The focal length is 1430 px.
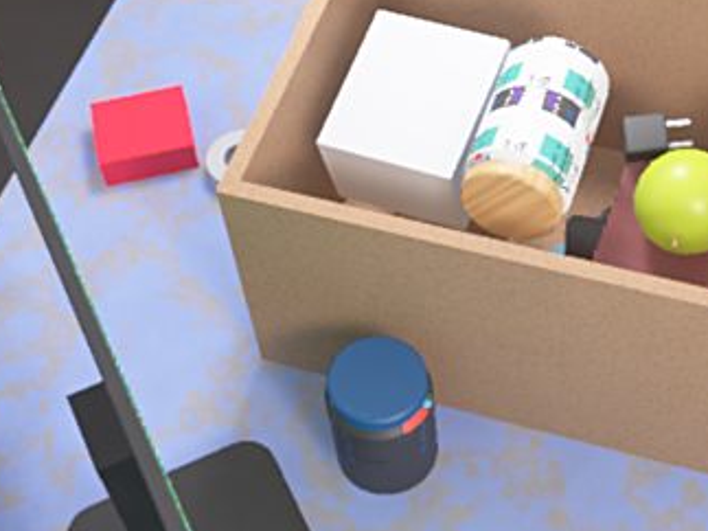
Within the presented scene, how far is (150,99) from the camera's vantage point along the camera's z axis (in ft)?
4.272

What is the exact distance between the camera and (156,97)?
51.30 inches

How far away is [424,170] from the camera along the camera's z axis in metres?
1.038

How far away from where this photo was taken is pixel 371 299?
1.037m

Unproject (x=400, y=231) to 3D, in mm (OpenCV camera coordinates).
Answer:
(31, -22, 959)

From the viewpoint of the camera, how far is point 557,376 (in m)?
1.035

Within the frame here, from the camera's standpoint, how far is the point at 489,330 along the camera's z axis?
1016 millimetres

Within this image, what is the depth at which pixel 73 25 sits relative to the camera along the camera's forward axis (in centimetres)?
269.4

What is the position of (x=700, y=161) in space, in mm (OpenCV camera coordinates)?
(249, -75, 1027)

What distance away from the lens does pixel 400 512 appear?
1080 millimetres

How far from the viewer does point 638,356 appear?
97.7 centimetres
